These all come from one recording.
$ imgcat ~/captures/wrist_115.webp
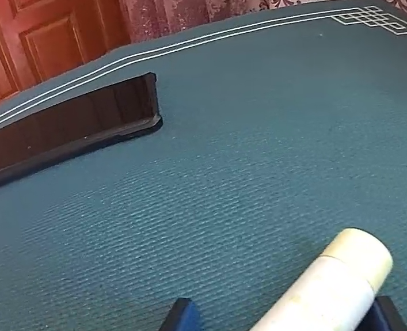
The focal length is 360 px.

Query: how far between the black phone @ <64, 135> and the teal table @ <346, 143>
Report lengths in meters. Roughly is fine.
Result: 0.18
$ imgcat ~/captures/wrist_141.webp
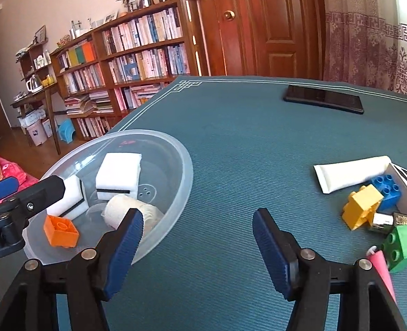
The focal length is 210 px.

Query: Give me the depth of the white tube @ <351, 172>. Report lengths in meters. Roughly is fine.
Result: 0.19
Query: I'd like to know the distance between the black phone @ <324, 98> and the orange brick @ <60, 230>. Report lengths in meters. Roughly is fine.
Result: 0.46
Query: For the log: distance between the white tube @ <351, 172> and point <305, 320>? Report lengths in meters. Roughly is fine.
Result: 0.20
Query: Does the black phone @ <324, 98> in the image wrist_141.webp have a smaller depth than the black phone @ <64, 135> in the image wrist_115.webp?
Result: no
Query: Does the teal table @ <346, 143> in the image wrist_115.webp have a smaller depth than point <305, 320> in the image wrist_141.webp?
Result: no
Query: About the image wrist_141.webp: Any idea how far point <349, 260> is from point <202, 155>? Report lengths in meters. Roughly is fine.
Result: 0.22
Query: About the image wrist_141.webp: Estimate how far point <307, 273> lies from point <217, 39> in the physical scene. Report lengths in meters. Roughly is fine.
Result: 1.43
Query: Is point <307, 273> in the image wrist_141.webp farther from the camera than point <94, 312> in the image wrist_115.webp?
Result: no
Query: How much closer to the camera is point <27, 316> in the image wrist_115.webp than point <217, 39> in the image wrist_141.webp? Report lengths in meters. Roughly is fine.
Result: 1.07
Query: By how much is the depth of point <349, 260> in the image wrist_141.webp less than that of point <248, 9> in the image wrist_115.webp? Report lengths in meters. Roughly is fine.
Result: 0.48
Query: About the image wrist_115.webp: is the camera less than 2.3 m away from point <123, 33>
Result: yes
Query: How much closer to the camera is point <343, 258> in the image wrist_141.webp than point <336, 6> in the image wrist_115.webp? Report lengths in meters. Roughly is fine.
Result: 0.23
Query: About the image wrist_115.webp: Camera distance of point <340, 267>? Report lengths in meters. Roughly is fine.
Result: 0.10
